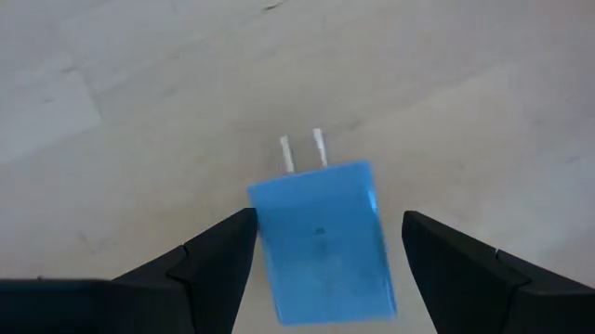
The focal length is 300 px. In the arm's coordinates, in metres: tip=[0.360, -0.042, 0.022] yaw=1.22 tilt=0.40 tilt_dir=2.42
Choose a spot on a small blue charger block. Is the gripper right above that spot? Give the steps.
Small blue charger block: pixel (321, 247)
Where the gripper would land: (328, 222)
Offset right in the image ~ -0.003 m
Offset up in the image ~ -0.009 m
Image right, in the arm's axes = (cos(yaw), sin(yaw)) = (cos(1.22), sin(1.22)) = (0.344, 0.939)
Image up, in the arm's axes = (-sin(yaw), cos(yaw)) = (-0.939, 0.344)
Move = offset right * image right + offset up * image up = -0.003 * (0.344, 0.939) + (-0.009) * (-0.939, 0.344) = (0.007, -0.006) m
Goal = tip + move = (0.360, -0.042) + (0.007, -0.006) = (0.367, -0.048) m
Distance to move = sqrt(0.007**2 + (-0.006)**2) = 0.009 m
Lined up (within 0.02 m)? 0.009 < 0.02, so yes
